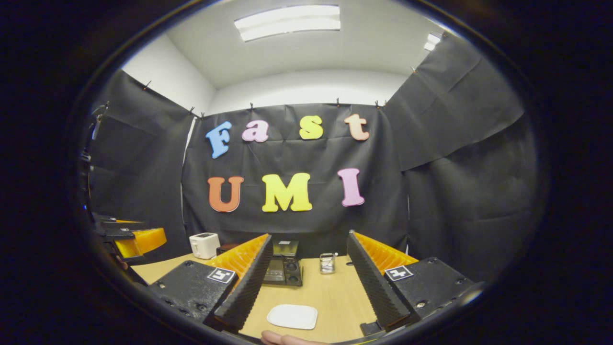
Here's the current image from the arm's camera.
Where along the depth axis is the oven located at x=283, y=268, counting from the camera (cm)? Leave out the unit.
48
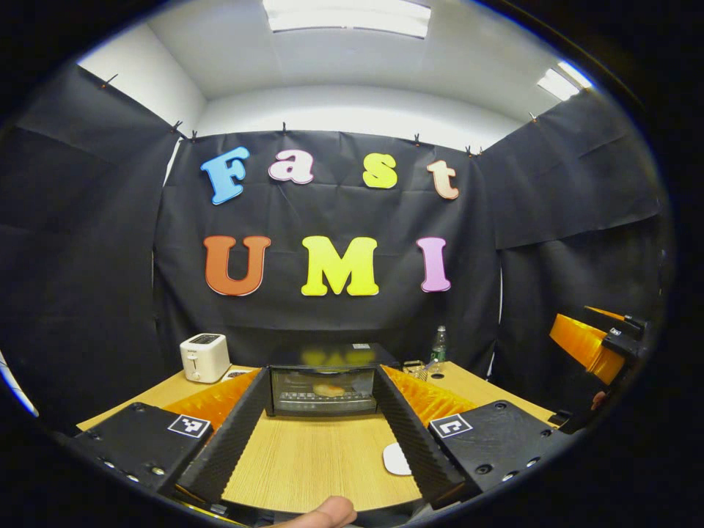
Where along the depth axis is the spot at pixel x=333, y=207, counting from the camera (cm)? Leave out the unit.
105
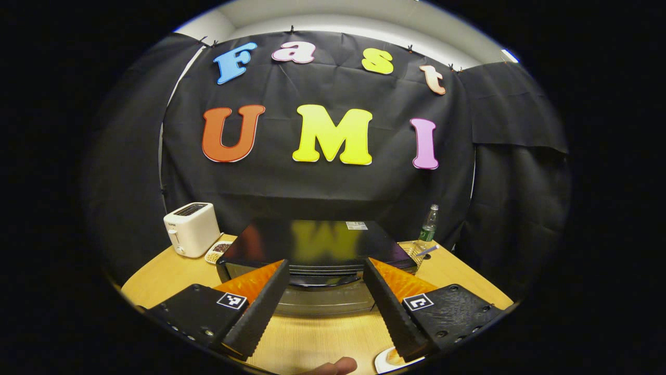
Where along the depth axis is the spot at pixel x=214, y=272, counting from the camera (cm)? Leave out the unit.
33
